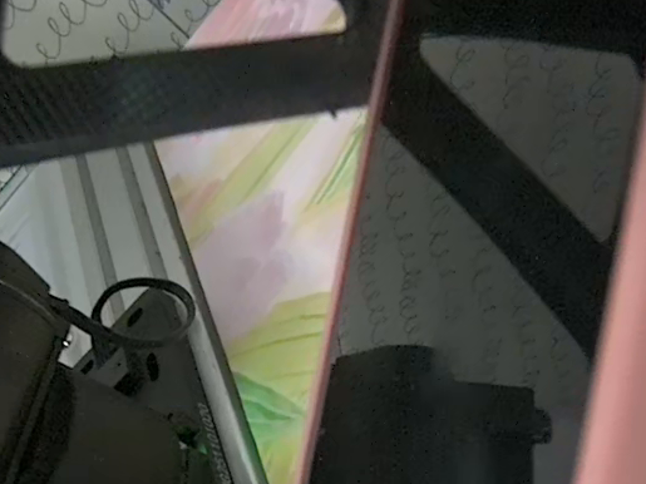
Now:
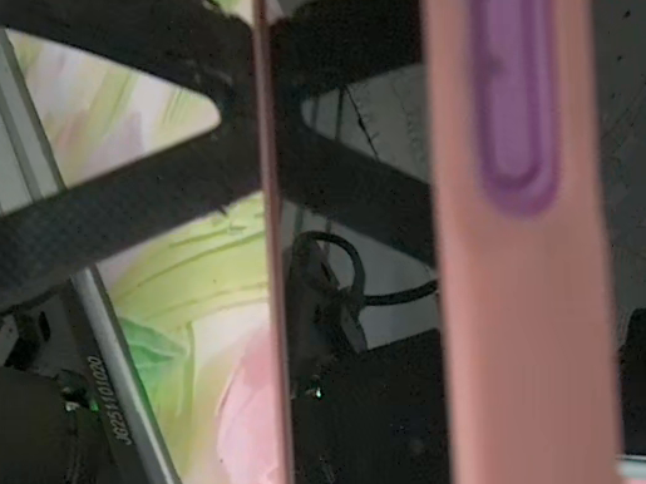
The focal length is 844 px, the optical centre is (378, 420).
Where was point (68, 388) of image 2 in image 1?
[181, 428]
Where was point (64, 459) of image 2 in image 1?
out of view
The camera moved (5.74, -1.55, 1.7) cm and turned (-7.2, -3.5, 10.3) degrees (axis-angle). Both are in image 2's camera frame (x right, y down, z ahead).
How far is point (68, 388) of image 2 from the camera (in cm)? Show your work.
Same point in image 1: (181, 428)
Lens distortion: small
With the camera's turn undone = (181, 428) rotated by (7.2, 3.5, -10.3) degrees = (229, 353)
Disparity in x = 229 - 68 = 161 px
Pixels from centre = 229 - 378 = -149 px
Depth = (focal length * move right - pixels from centre * move ahead) / disparity = (844 * 5.74 - (-149) * 1.7) / 161 = (4844.56 - (-253.3)) / 161 = 5097.86 / 161 = 31.7 cm
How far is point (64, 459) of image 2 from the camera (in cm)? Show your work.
Same point in image 1: out of view, so can't triangulate
Depth ~ 30.7 cm
